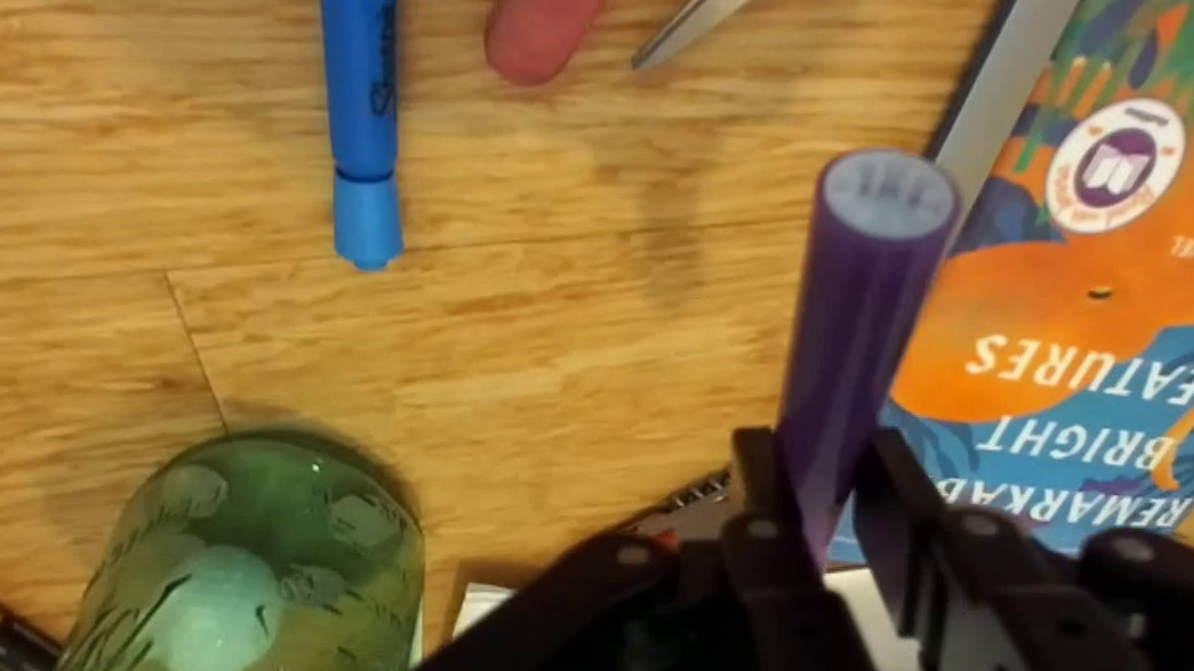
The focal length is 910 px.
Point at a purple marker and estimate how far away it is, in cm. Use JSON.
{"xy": [867, 297], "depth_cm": 12.1}
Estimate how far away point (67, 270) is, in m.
0.249
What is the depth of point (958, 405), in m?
0.282
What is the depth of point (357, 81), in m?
0.214
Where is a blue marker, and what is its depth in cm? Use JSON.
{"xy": [361, 76], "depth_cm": 21.3}
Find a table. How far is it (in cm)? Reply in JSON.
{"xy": [549, 311], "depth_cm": 28.1}
